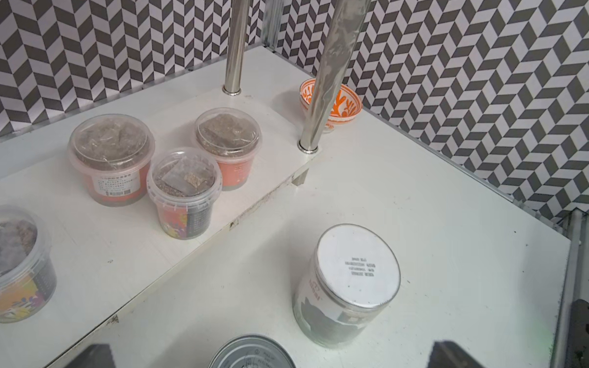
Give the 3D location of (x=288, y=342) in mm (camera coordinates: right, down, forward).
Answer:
(-10, 156, 363)

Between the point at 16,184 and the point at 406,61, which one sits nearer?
the point at 16,184

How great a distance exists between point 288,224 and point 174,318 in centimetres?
18.6

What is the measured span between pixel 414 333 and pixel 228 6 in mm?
624

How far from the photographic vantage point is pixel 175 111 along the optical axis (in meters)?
0.450

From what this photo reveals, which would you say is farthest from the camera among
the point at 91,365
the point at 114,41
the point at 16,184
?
the point at 114,41

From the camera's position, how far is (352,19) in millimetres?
347

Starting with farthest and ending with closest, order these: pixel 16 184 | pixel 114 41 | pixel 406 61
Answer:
pixel 406 61, pixel 114 41, pixel 16 184

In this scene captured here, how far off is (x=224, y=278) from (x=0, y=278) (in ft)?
0.724

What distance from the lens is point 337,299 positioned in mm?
311

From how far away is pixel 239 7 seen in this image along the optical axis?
1.436 feet

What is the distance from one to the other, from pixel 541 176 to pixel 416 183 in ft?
0.785

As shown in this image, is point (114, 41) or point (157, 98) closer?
point (114, 41)

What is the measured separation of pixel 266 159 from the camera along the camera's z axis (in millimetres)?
440

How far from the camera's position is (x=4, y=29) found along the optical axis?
36.5cm

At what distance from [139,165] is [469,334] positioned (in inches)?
16.47

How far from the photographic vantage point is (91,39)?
458 mm

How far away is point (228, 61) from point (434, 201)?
0.388 meters

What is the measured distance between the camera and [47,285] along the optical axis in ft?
0.822

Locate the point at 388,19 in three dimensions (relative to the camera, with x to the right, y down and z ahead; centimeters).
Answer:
(17.9, -30.0, 65.2)

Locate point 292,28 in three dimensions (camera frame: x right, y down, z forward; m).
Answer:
(-0.007, -0.348, 0.769)

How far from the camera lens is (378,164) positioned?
1.955 feet

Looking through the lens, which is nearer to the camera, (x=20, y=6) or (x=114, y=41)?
(x=20, y=6)
